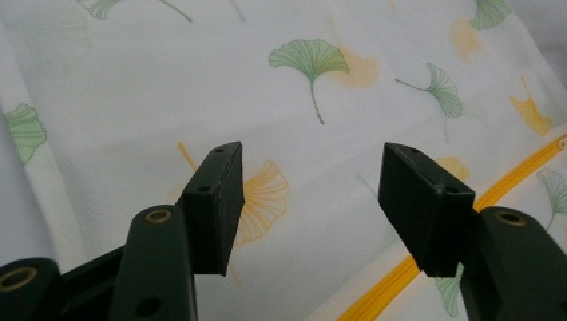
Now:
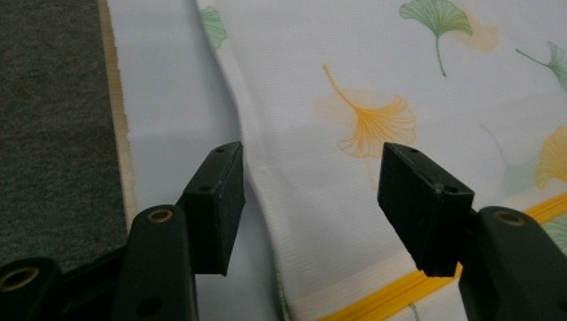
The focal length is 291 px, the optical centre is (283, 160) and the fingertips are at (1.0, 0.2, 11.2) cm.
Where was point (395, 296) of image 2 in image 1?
out of view
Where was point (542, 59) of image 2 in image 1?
[422, 84]
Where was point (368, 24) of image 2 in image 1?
[232, 82]
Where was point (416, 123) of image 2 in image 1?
[289, 188]
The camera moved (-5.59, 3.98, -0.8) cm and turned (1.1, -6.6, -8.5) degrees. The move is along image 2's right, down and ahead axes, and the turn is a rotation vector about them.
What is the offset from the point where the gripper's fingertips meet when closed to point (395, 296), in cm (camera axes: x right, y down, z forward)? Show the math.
In image 1: out of view, so can't triangulate
Depth ≈ 12.2 cm
Right of the camera = (x − centre x) × depth ÷ focal length = (395 − 283) × 12.2 ÷ 291 = 4.7 cm
Down from the camera = (y − centre y) × depth ÷ focal length = (296 − 160) × 12.2 ÷ 291 = 5.7 cm
From the fingertips = (right, down, depth) − fingertips = (4.7, 5.7, 12.2) − (1.0, 0.2, 11.2) = (3.7, 5.5, 1.0) cm
Would closing now pinch that exact spot? no
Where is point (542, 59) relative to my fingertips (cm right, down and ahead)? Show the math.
In image 1: (422, 84)
Lens distortion: small
Without the rotation = (422, 84) rotated by (-1.1, 6.6, 8.5) degrees = (475, 110)
Disparity in x = 475 − 542 = -67 px
Pixels from centre = 475 − 283 = 192 px
Depth = (focal length × move right − pixels from centre × move ahead) ÷ disparity = (291 × (-5.59) − 192 × (-0.8)) ÷ (-67) = (-1626.69 − (-153.6)) ÷ (-67) = -1473.09 ÷ (-67) = 22.0 cm
Right of the camera ≈ 19.7 cm
Down from the camera ≈ -7.8 cm
From the fingertips = (right, down, depth) − fingertips = (19.7, -7.8, 22.0) − (1.0, 0.2, 11.2) = (18.7, -8.0, 10.8) cm
Would closing now pinch that exact spot? no
